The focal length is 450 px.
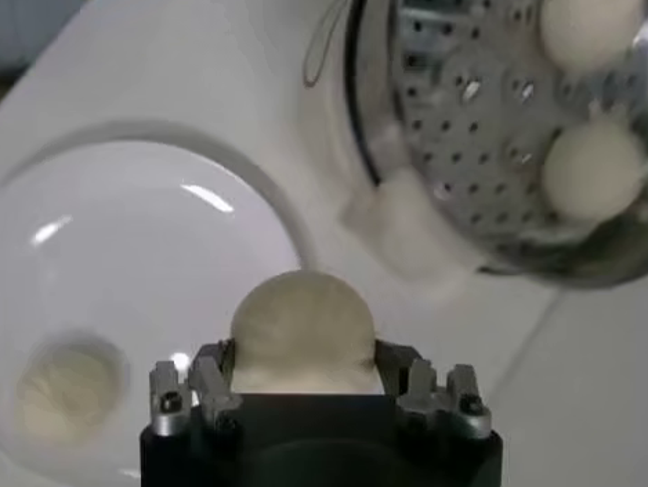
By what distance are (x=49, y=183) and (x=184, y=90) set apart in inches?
5.78

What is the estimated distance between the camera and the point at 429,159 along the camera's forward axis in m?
0.347

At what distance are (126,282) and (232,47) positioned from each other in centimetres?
24.5

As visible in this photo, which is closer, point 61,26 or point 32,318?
point 32,318

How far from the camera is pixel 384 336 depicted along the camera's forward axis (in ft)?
1.667

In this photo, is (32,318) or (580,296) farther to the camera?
(580,296)

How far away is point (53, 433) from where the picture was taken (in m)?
0.385

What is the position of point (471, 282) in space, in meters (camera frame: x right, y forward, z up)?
(0.170, 0.541, -0.046)

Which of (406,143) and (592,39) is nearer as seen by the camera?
(406,143)

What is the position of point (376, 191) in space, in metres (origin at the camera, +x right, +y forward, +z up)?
(0.033, 0.296, 0.033)

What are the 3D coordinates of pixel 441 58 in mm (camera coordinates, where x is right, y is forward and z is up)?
(86, 341, 136)

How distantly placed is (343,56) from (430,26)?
7.1cm

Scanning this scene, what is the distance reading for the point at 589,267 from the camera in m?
0.346

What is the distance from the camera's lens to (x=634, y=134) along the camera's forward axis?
0.402m

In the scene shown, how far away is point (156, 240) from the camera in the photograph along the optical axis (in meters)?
0.412

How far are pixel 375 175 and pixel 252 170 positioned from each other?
0.167 metres

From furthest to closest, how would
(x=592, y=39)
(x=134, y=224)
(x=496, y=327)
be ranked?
(x=496, y=327) → (x=134, y=224) → (x=592, y=39)

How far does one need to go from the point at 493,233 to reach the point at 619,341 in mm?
254

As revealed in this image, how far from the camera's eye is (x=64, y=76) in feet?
1.240

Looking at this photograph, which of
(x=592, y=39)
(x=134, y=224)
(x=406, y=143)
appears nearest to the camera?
(x=406, y=143)

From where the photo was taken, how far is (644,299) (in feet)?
1.725

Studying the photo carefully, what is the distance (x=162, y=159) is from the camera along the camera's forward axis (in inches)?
15.44

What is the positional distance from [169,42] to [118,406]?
34.6cm
